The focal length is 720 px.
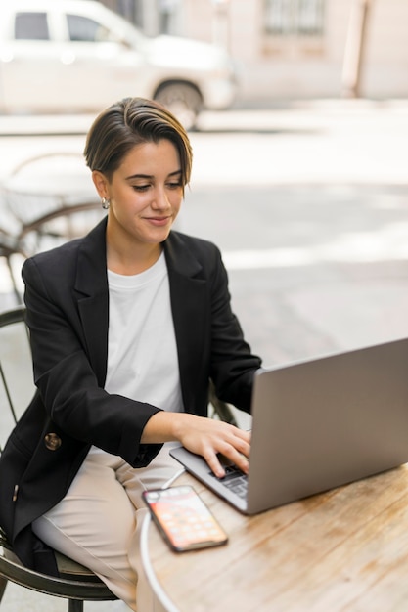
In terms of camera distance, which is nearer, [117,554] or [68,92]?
[117,554]

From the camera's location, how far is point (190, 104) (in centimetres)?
1016

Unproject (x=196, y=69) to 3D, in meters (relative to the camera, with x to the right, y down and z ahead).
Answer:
(-0.11, -3.23, 9.90)

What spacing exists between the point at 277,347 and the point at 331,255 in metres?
1.64

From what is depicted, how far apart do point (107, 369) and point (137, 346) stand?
0.28 feet

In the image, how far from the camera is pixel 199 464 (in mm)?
1271

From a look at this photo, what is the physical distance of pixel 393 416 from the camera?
3.81ft

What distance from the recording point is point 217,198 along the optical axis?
6625 mm

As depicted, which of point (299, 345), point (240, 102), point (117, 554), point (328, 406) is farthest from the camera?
point (240, 102)

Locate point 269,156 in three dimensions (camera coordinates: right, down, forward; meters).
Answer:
(0.79, -1.81, 8.77)

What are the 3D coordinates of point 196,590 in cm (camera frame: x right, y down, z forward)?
(-1, 39, 99)

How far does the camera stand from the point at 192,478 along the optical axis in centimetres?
125

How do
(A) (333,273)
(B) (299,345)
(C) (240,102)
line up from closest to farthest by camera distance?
(B) (299,345)
(A) (333,273)
(C) (240,102)

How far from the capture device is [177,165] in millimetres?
1525

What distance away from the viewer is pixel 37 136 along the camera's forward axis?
970 centimetres

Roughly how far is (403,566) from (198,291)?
0.78 metres

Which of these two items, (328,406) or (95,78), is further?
(95,78)

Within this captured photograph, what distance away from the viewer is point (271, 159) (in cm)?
859

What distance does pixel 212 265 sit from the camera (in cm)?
171

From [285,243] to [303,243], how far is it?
0.46 feet

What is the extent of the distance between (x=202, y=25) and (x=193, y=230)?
444 inches

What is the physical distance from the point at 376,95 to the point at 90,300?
1623cm

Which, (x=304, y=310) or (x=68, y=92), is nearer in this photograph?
(x=304, y=310)
